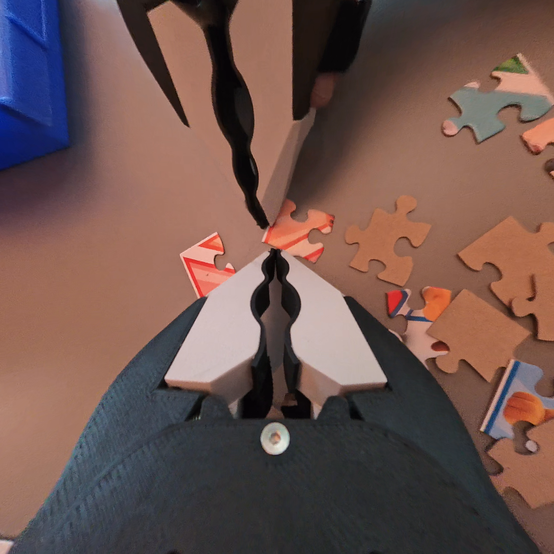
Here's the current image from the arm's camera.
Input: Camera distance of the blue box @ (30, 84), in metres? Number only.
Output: 0.158
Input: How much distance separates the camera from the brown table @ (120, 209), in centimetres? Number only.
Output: 18.5
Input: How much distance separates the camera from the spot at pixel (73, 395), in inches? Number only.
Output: 7.4
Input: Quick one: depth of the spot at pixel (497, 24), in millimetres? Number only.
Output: 131
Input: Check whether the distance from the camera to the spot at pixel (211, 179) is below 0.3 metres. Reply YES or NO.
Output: YES
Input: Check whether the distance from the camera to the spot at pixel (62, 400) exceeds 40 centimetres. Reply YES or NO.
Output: NO
